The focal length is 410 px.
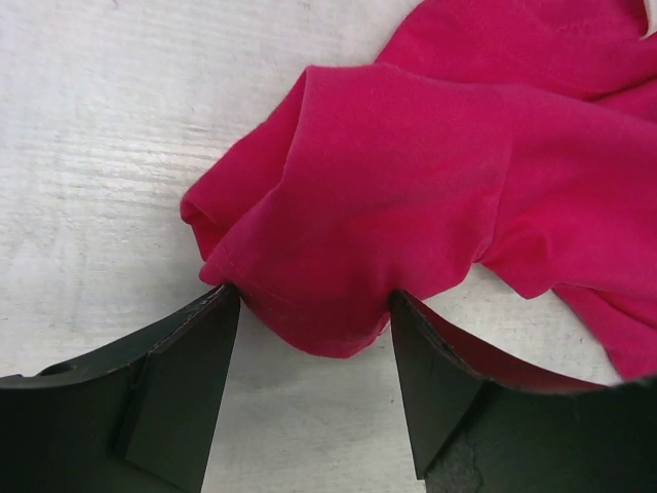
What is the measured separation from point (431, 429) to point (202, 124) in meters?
0.13

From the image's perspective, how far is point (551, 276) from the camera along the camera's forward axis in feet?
0.57

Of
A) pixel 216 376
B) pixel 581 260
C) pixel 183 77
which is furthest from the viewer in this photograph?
pixel 581 260

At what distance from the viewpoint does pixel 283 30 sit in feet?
0.50

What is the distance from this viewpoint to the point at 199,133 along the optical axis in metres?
0.15

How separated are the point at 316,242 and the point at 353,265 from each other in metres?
0.02

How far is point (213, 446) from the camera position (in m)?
0.17

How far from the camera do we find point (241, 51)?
0.493ft

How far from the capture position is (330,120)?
128 millimetres

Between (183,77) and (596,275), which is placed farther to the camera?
(596,275)

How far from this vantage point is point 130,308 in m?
0.15

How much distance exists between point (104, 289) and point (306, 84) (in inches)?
4.06

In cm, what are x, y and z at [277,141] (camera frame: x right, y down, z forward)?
(-1.7, -3.8, 13.8)

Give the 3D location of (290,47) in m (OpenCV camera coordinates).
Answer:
(-0.014, -0.078, 0.154)

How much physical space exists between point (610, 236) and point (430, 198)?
0.326 ft

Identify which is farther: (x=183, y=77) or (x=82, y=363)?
(x=183, y=77)

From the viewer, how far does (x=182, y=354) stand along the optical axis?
0.10 m
